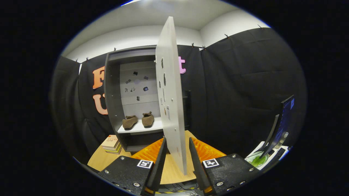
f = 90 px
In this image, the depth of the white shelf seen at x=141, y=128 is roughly 537 mm.
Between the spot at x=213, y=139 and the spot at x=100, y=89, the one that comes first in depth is the spot at x=100, y=89.
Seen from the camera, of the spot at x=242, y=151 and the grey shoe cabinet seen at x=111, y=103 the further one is the spot at x=242, y=151.
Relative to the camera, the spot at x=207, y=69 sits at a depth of 991 mm.
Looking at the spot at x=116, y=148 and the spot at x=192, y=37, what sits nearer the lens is the spot at x=116, y=148.
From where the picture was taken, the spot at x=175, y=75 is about 184 mm away.
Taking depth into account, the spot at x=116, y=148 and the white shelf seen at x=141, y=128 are 391 mm apart.
